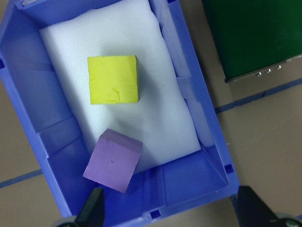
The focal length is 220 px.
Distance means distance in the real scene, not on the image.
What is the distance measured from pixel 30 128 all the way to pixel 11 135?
0.603ft

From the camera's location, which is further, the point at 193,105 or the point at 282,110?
the point at 282,110

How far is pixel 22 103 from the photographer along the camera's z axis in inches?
9.21

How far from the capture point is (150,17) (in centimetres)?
32.3

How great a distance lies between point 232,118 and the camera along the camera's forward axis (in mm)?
372

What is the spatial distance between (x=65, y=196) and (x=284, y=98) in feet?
1.19

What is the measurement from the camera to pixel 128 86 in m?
0.28

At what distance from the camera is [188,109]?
33.9 centimetres

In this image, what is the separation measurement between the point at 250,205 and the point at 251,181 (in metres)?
0.30

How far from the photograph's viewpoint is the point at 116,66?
27.3cm

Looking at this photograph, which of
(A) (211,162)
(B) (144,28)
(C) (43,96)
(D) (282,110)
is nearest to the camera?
(C) (43,96)

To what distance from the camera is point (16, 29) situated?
0.881 feet

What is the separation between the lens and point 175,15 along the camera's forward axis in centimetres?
22.0

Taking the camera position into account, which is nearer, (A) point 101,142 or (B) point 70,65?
(A) point 101,142

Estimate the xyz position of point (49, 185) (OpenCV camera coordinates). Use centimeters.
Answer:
(-11.6, 8.0, 24.5)

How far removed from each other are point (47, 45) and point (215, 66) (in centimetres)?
26.4

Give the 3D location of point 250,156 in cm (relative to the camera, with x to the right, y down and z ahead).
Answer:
(17.0, 7.5, 38.1)

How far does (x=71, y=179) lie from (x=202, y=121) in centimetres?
17.7

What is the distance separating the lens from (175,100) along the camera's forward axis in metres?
0.34

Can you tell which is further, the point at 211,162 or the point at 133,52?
the point at 133,52

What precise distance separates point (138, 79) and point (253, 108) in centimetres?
20.7

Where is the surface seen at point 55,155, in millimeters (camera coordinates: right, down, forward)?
(-114, 49, 257)

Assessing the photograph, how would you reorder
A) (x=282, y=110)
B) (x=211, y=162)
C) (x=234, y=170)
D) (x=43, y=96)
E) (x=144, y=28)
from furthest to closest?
(x=282, y=110), (x=144, y=28), (x=211, y=162), (x=43, y=96), (x=234, y=170)
